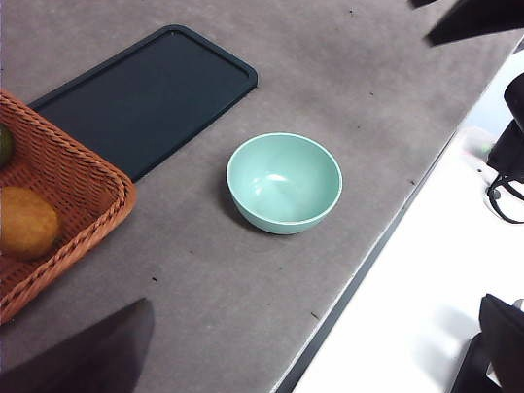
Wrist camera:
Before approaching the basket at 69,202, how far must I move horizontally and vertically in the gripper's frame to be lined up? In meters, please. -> left by 0.251, down by 0.086
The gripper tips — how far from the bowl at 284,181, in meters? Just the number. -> 0.396
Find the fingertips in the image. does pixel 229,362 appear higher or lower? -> lower
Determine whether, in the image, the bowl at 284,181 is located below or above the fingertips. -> above
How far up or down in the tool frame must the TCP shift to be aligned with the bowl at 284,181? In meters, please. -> down by 0.086
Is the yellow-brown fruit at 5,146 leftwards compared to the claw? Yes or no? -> yes
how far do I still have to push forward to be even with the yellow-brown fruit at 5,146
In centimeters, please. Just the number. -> 31.9
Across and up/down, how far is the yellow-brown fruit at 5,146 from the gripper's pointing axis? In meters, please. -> left by 0.307, down by 0.029
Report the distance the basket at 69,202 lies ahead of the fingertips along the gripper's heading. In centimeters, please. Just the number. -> 31.3
